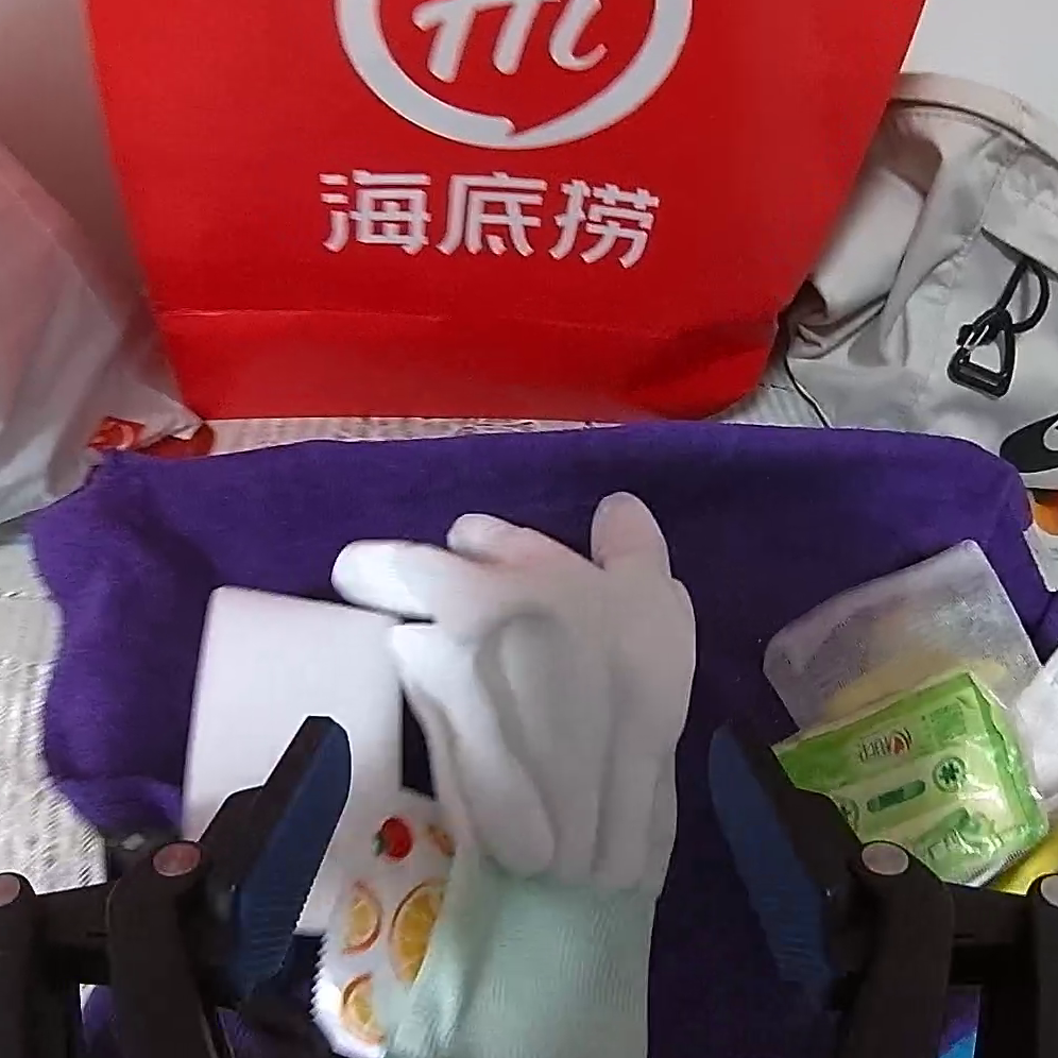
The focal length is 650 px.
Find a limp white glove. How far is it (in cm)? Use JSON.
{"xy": [549, 664], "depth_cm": 14.7}
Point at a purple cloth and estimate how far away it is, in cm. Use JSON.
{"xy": [773, 519], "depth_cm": 23.3}
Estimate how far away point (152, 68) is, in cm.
11.0
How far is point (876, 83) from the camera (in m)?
0.131
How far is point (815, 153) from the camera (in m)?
0.153
